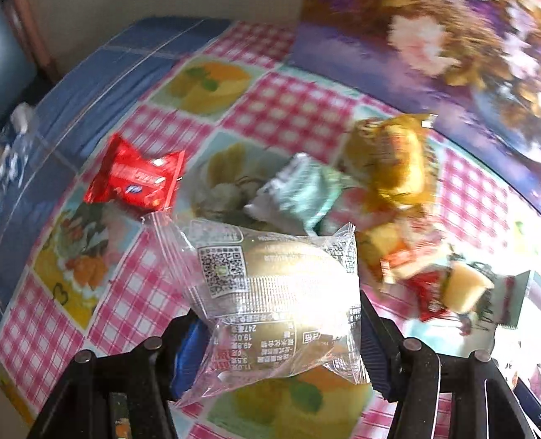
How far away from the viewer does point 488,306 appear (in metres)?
0.18

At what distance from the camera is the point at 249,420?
152 millimetres

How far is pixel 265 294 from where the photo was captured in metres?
0.09

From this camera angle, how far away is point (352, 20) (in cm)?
21.9

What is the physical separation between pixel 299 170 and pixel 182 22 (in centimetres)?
44.1

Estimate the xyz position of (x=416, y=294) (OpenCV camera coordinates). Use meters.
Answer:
(0.127, 0.066, 0.191)

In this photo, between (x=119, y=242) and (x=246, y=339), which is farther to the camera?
(x=119, y=242)

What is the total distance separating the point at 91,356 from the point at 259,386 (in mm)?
141

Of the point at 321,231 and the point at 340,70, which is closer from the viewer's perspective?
the point at 321,231

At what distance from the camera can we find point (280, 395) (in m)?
0.16

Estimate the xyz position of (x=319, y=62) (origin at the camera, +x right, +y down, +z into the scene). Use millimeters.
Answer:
(61, -203, 281)

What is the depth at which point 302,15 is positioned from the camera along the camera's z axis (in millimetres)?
240

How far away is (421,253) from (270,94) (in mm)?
234

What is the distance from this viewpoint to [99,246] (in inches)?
8.06

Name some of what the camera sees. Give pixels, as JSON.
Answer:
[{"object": "clear-wrapped golden bun", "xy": [275, 291]}]

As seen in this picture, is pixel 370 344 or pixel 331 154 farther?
pixel 331 154

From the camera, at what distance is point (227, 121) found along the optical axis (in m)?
0.26

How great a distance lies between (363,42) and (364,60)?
2.4cm
